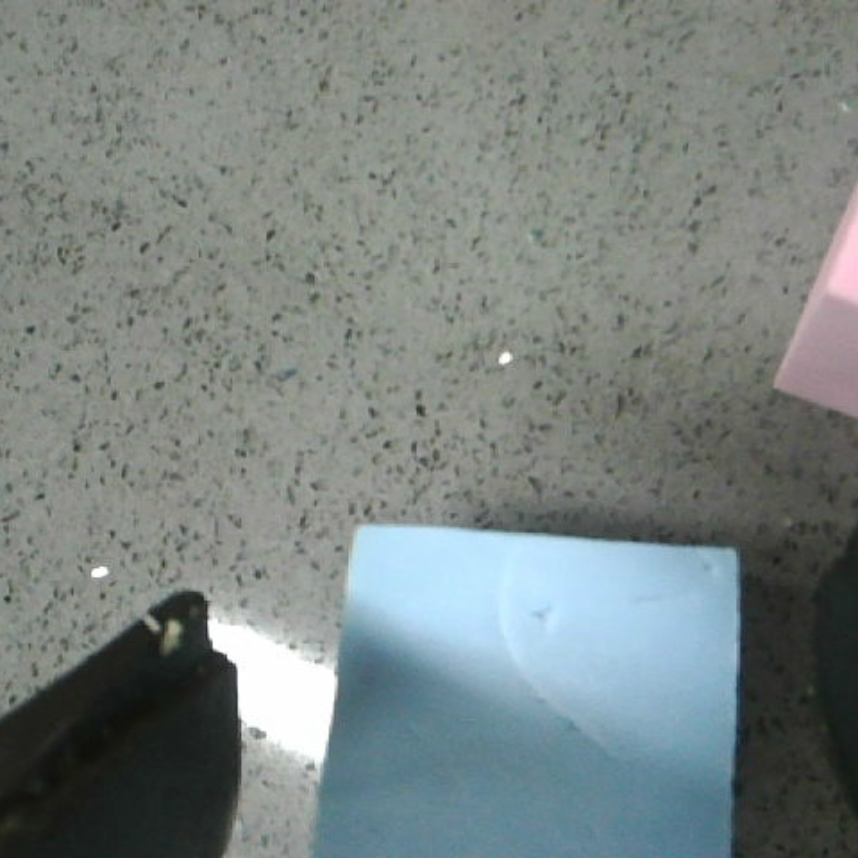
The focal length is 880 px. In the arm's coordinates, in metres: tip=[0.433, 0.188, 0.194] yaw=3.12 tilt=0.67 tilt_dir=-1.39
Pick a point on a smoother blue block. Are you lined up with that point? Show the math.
Smoother blue block: pixel (537, 683)
Spot straight below the gripper: (537, 652)
Error right in the image ≈ 0.000 m
Error up in the image ≈ -0.005 m
Image right, in the arm's axes = (cos(yaw), sin(yaw)) = (cos(3.12), sin(3.12)) = (-1.000, 0.022)
Image up, in the arm's axes = (-sin(yaw), cos(yaw)) = (-0.022, -1.000)
Move = error right × image right + error up × image up = 0.000 × (-1.000, 0.022) + (-0.005) × (-0.022, -1.000) = (0.000, 0.005) m
Target = tip + move = (0.433, 0.188) + (0.000, 0.005) = (0.433, 0.193) m
Distance to move = √(0.000² + 0.005²) = 0.005 m
Lined up (within 0.02 m)? 0.005 < 0.02, so yes
